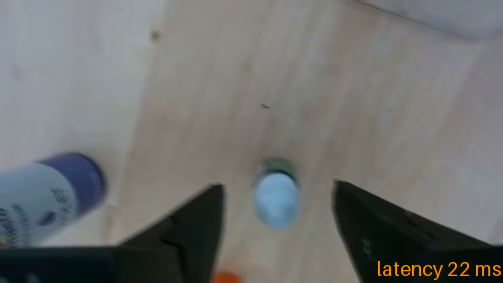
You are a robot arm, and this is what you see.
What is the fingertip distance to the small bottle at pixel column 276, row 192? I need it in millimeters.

About 16 mm

